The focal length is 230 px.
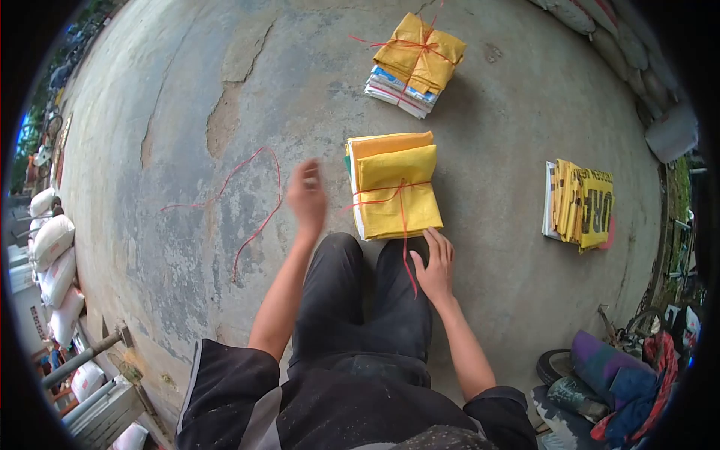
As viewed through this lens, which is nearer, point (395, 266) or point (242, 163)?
point (395, 266)

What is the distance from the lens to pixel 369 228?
22.28 inches

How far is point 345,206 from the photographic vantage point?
760 millimetres

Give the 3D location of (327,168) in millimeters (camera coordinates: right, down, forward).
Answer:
(-113, -209, 755)

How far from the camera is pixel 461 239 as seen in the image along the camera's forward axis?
760 mm

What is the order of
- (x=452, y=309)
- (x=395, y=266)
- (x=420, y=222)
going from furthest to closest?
1. (x=395, y=266)
2. (x=420, y=222)
3. (x=452, y=309)

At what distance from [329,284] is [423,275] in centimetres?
23.5

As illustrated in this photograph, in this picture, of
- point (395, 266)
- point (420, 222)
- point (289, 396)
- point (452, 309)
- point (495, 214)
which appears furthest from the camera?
point (495, 214)

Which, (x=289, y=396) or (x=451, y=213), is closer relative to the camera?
(x=289, y=396)

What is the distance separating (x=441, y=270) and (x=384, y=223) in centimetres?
18.4

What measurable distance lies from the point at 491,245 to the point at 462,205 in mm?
195

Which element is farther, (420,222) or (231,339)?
(231,339)

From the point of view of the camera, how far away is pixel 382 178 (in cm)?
54.6

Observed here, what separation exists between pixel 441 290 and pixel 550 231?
0.621 metres

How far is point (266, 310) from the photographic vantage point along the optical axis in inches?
15.38

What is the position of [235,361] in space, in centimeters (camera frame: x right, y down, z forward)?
(-19.0, 19.8, 26.7)

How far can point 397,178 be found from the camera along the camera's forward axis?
56.5 centimetres

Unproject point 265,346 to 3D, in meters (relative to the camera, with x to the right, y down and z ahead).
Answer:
(-0.178, 0.215, 0.361)

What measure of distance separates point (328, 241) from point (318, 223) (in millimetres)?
230

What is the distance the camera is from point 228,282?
0.821 metres

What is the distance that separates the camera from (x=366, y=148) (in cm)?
52.2

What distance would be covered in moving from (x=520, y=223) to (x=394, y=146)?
0.618 m

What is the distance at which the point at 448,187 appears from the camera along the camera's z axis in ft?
2.442
